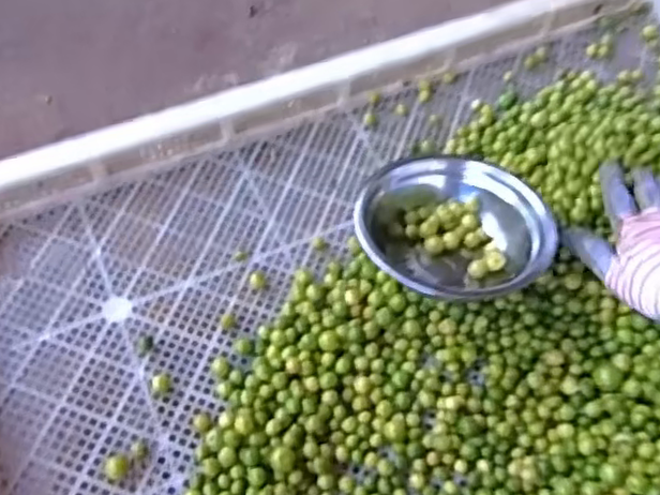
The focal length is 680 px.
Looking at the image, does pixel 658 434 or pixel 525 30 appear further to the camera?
pixel 525 30

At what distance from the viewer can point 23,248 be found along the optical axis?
57.5cm

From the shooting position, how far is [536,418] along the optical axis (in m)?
0.503

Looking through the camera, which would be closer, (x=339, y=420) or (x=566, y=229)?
(x=339, y=420)

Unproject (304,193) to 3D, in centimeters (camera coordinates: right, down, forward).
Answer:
(-2.3, -4.9, 61.7)

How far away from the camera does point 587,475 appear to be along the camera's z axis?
0.471m

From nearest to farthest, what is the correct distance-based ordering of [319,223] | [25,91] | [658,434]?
[658,434]
[319,223]
[25,91]

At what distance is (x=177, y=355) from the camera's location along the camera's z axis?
1.737 ft

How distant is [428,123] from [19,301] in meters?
0.397

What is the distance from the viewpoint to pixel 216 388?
51.3cm

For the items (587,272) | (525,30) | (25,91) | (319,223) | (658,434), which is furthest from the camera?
(25,91)

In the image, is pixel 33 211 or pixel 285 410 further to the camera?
pixel 33 211

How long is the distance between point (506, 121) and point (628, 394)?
0.283 metres

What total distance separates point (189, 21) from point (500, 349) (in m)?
0.973

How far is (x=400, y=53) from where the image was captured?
26.16 inches

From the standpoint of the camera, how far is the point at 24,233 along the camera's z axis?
22.89 inches

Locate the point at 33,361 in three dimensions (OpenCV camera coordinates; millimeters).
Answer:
(-228, 88, 522)

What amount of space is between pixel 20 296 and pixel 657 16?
70.7 cm

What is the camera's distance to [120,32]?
125.6 centimetres

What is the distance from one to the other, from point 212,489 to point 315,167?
299 millimetres

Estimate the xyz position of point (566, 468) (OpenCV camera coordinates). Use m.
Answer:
(0.167, 0.157, 0.479)

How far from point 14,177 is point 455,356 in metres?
0.395

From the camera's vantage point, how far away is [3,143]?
1.114 meters
